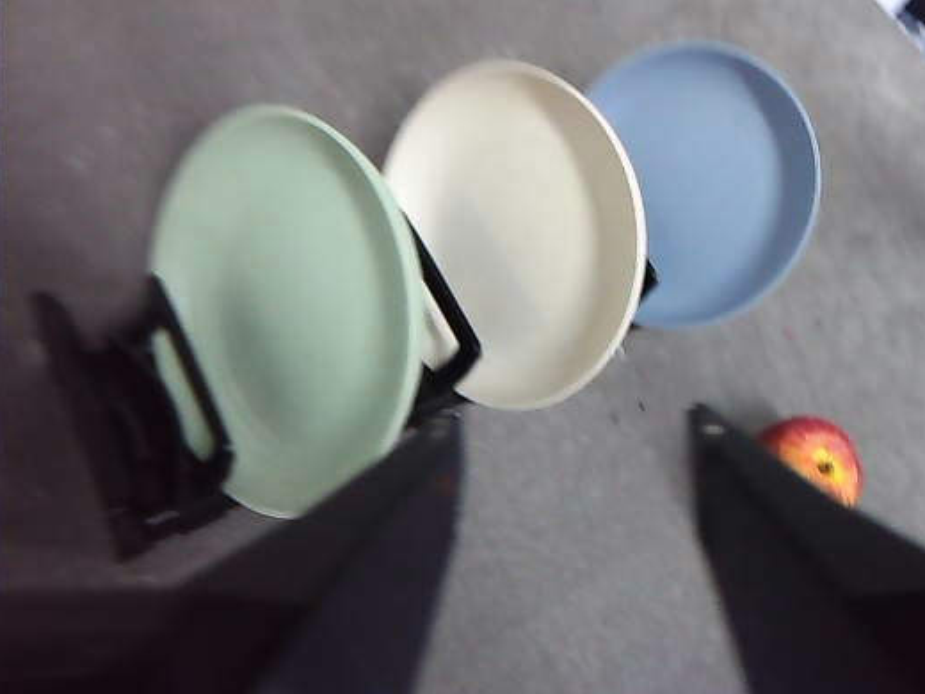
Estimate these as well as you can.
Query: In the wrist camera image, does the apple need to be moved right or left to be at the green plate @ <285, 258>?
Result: left
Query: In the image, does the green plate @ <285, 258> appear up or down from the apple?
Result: up
